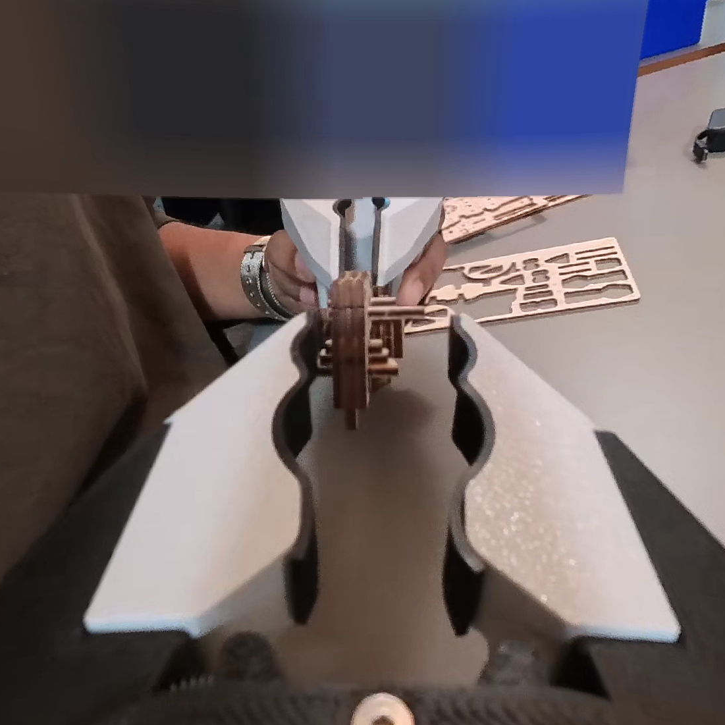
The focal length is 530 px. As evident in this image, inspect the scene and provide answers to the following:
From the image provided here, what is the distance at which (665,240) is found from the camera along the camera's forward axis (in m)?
0.37

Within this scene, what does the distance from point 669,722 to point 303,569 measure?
4.5 cm

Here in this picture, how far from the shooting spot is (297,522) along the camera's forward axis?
0.07 meters

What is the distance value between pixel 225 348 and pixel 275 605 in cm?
36.3

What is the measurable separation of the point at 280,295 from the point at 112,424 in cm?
12.6

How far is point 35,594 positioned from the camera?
0.221 feet

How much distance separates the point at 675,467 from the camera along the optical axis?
226mm

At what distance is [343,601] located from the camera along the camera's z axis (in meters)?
0.23

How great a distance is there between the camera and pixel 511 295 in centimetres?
37.4

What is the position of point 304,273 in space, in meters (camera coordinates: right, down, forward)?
(-0.026, -0.041, 0.242)

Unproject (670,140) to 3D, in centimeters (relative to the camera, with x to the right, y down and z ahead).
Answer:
(30.6, -22.2, 51.3)

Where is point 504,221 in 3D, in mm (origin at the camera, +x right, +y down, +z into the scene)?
(125, -124, 458)

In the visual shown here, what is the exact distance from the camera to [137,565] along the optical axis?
70 millimetres

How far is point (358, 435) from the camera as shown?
0.31m

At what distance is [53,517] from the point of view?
19.7 centimetres
